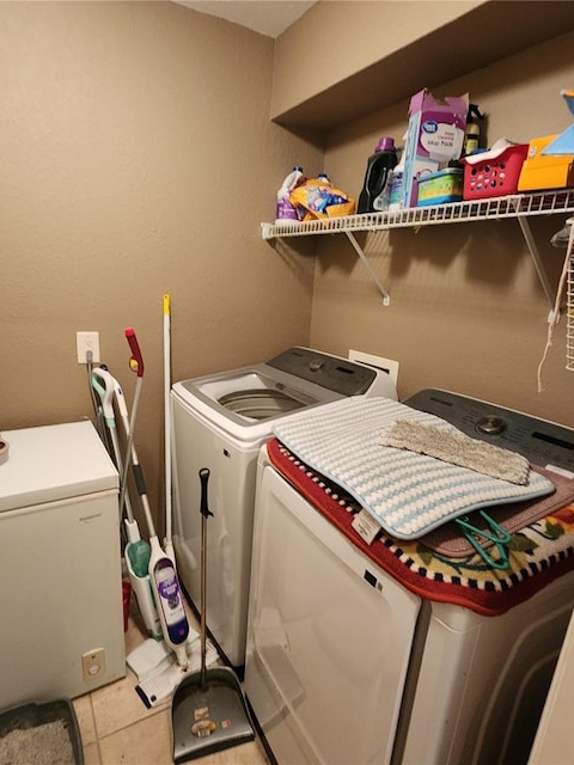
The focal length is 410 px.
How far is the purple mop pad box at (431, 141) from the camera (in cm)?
117.6
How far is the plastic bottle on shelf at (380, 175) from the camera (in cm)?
139.3
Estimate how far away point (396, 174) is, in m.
1.292
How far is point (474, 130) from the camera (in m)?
1.213
